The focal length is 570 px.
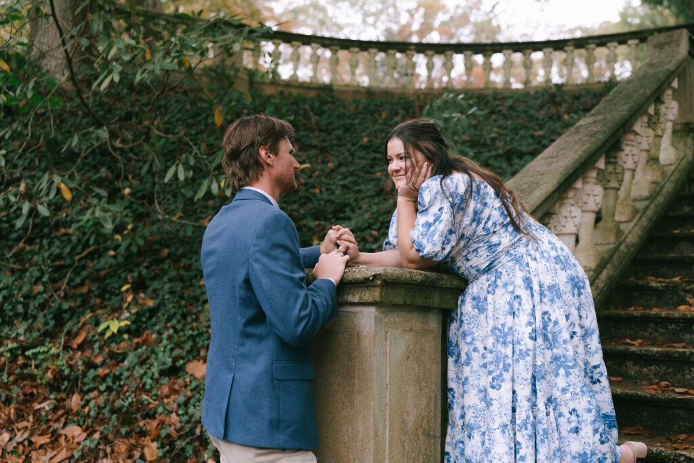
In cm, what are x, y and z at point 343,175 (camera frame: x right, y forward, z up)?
(-5, 741, 72)

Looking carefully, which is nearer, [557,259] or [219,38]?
[557,259]

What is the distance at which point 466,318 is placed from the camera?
223cm

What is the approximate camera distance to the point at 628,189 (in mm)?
4488

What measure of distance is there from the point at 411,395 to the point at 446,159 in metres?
0.94

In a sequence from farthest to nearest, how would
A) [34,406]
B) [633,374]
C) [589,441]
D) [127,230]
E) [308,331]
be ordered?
[127,230] → [34,406] → [633,374] → [589,441] → [308,331]

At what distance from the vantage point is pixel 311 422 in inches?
75.1

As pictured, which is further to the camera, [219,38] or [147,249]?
[147,249]

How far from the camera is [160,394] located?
4336mm

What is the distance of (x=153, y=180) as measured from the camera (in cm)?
649

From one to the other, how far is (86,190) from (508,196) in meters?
5.14

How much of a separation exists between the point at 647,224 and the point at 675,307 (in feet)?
3.00

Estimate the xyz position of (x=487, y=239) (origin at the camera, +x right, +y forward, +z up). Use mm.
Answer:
(556, 2260, -32)

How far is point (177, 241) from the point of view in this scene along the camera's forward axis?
19.3ft

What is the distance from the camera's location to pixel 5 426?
414 centimetres

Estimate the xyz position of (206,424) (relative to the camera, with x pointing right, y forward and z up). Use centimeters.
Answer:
(-48, 195, -66)

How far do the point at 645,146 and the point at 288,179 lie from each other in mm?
3599

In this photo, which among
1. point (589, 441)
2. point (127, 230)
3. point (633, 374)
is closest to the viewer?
point (589, 441)

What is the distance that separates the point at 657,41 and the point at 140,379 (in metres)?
5.50

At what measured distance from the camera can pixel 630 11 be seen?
2438 centimetres

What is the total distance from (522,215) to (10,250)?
5156 mm

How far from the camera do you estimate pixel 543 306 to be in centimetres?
222

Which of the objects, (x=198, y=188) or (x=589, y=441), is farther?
(x=198, y=188)
